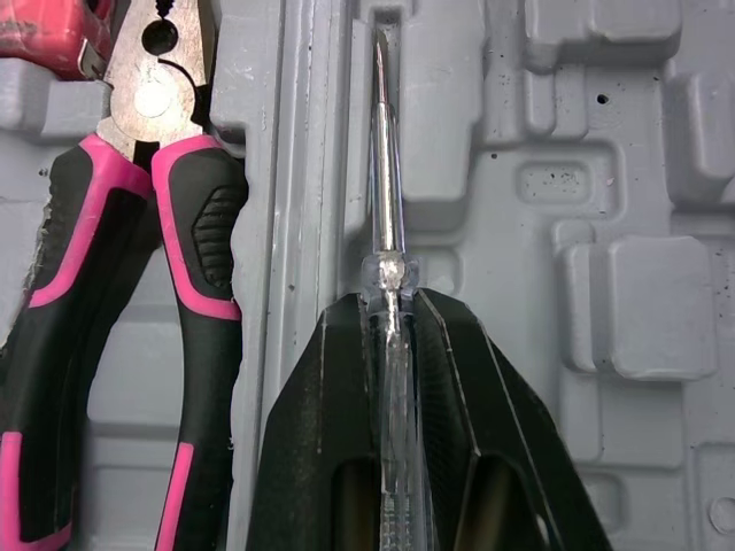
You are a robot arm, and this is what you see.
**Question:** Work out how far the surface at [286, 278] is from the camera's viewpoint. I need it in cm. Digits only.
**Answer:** 10.0

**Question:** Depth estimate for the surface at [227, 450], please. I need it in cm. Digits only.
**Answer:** 10.1

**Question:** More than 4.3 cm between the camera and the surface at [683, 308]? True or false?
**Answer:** true

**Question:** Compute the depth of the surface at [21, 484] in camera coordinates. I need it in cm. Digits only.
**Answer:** 9.9

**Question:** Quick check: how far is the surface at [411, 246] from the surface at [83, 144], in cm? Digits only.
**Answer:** 8.4

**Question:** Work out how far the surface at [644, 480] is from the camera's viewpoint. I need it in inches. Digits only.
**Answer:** 4.1

